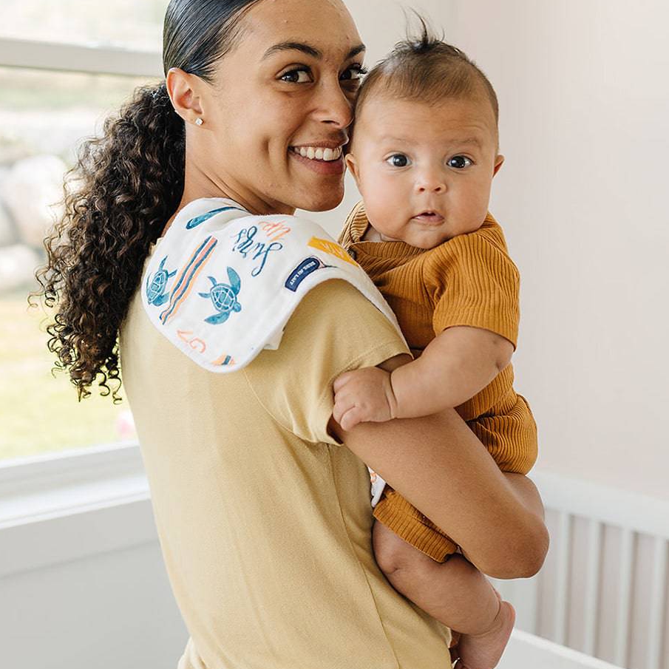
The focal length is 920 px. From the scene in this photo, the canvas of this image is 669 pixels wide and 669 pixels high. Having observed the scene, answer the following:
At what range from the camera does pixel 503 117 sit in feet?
8.14

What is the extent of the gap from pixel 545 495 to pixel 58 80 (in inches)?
61.4

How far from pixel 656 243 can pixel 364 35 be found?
877 mm

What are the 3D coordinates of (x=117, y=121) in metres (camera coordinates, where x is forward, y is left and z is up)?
(1.19, 0.28, 0.27)

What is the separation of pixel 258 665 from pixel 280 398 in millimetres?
323

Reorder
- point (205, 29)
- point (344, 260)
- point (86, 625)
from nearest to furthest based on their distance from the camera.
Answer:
point (344, 260) < point (205, 29) < point (86, 625)

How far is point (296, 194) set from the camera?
1078mm

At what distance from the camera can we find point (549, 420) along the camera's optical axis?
244 cm

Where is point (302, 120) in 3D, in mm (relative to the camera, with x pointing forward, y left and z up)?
(1050, 36, 244)

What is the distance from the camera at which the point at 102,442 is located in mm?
2190

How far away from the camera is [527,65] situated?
2.42m

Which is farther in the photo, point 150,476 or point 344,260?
point 150,476

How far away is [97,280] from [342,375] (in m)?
0.36

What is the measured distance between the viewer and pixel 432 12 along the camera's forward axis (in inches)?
98.8

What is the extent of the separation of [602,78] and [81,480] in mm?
1557

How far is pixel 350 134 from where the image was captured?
1.09m

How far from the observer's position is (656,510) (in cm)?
217

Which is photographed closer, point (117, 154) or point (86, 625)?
point (117, 154)

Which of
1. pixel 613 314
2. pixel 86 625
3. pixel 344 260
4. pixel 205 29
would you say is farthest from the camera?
pixel 613 314

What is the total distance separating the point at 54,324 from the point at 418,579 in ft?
1.82

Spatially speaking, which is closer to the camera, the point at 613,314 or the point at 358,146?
the point at 358,146

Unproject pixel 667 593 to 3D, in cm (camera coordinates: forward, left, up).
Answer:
(220, -79, -61)

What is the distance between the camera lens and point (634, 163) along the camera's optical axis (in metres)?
2.18
